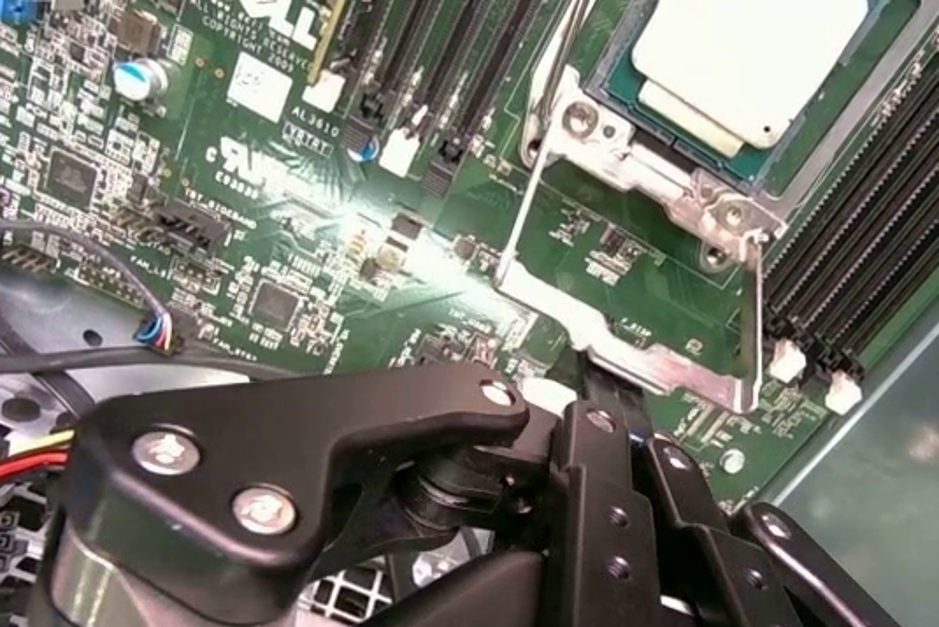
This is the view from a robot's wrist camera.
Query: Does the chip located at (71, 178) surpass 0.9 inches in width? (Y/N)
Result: N
